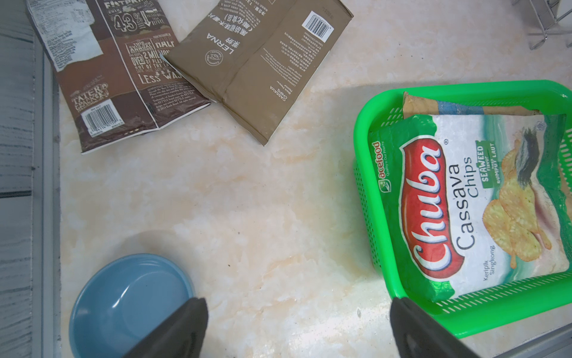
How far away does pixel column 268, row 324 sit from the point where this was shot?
About 261 mm.
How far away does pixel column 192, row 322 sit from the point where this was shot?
About 80 mm.
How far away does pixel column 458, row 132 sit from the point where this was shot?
About 218 mm.
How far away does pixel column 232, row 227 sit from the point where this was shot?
About 276 mm.
